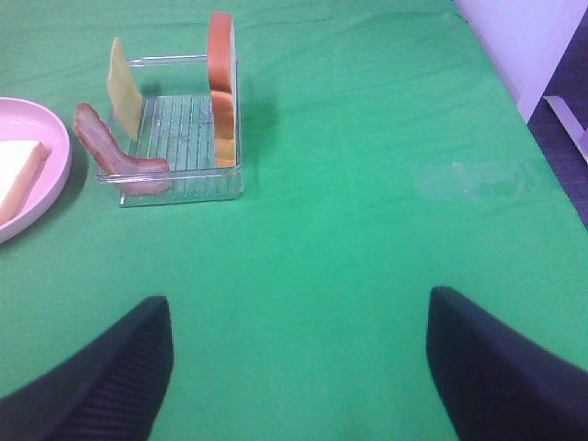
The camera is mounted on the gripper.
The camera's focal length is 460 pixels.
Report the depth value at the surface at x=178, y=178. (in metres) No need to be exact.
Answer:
Approximately 0.44 m.
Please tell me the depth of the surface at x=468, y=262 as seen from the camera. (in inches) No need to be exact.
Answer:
Approximately 16 in.
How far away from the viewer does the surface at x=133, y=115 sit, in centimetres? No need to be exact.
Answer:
Approximately 52 cm.
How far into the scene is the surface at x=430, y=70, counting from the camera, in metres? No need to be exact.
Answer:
Approximately 0.61 m.
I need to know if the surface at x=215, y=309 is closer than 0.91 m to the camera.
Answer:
Yes.
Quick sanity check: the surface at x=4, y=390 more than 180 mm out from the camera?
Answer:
Yes.
